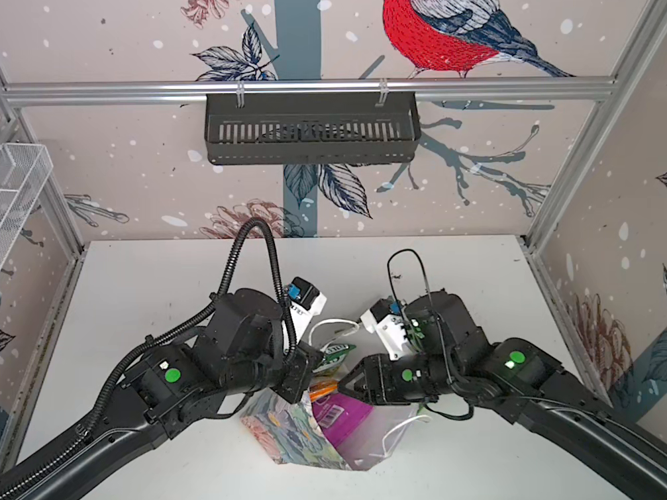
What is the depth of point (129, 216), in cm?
122.1
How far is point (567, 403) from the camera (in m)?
0.485
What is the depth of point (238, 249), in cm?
50.5
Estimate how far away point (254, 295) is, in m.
0.537
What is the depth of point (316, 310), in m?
0.612
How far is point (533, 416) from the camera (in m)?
0.491
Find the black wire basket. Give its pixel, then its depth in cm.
(252, 132), 95.2 cm
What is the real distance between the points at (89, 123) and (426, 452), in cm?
94.6
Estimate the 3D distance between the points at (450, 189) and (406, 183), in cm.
11.3
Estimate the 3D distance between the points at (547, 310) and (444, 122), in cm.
48.9
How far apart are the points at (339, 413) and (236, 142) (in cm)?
54.4
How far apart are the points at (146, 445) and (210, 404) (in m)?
0.072
